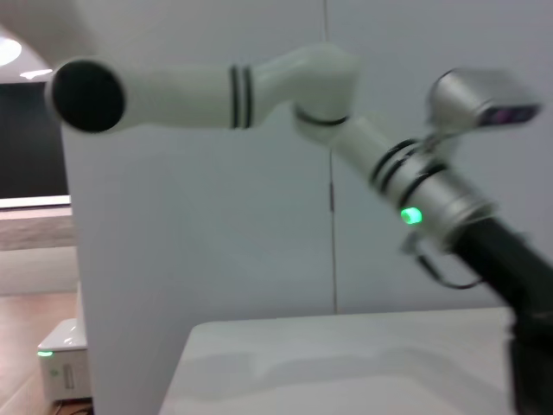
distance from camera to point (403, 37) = 75 cm
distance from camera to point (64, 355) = 210 cm
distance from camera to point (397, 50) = 76 cm
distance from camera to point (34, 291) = 338 cm
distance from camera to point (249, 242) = 79 cm
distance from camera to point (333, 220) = 79 cm
